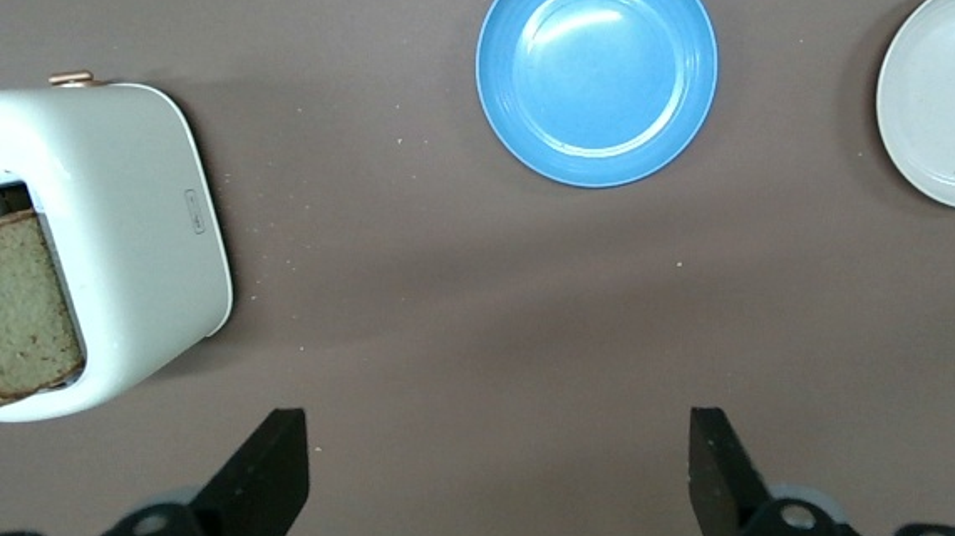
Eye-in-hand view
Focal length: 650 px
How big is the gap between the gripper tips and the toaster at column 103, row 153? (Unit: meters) 0.410 m from the fingertips.
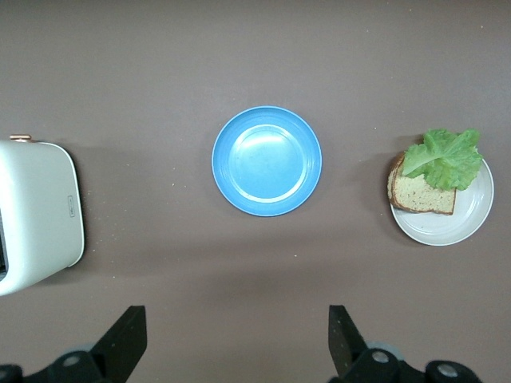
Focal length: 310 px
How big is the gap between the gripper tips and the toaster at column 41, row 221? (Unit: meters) 0.430 m from the fingertips.
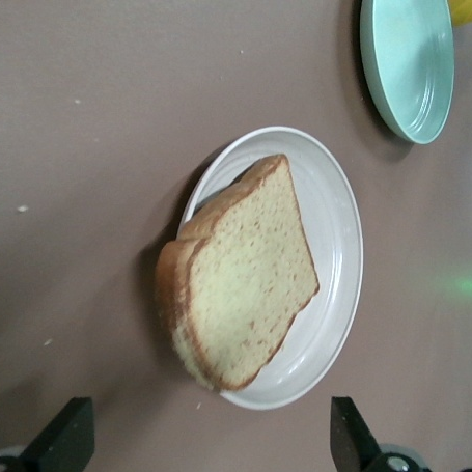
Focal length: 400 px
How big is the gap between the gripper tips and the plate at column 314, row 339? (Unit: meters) 0.191 m from the fingertips.
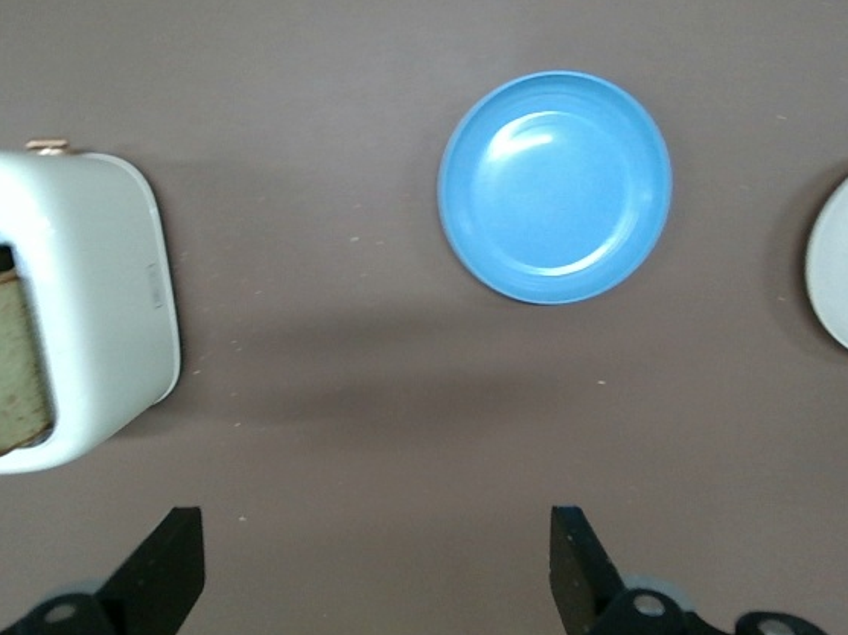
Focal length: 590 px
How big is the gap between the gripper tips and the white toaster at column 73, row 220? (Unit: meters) 0.343 m from the fingertips.
